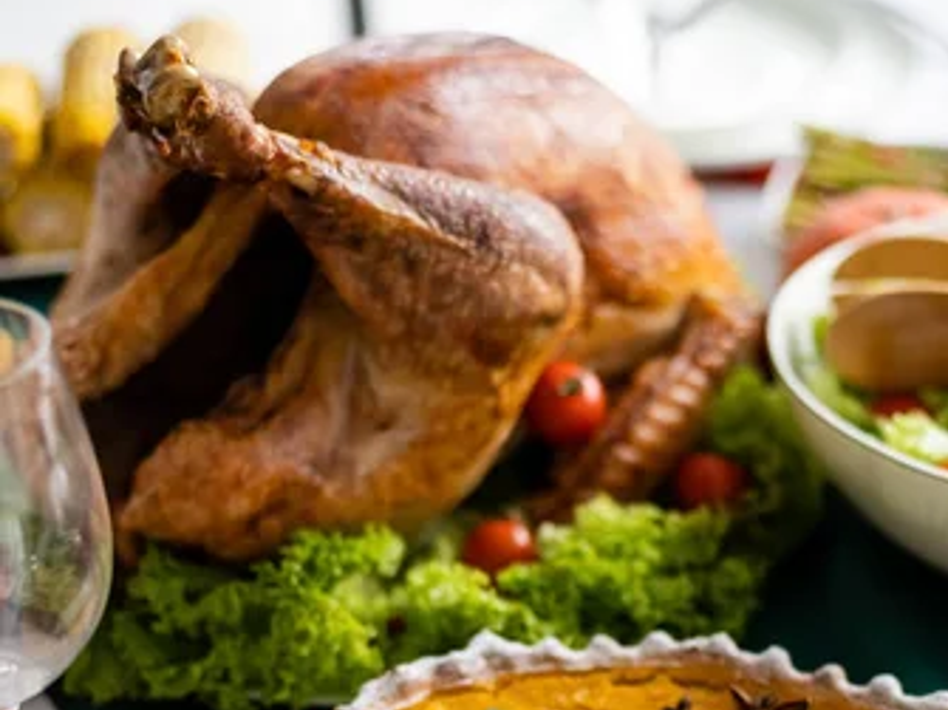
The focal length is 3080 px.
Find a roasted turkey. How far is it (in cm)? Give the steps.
Position in the image: (377, 284)
Edges: (60, 335), (717, 239)
Span in the image = √((717 − 60)² + (335 − 239)²) = 664 px
Physical span ≈ 25.5 cm
Depth = focal length × physical span ÷ span in the image = 3080 × 25.5 ÷ 664 = 118.3 cm
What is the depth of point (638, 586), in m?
1.19
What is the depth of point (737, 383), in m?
1.26
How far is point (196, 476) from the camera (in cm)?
117.4
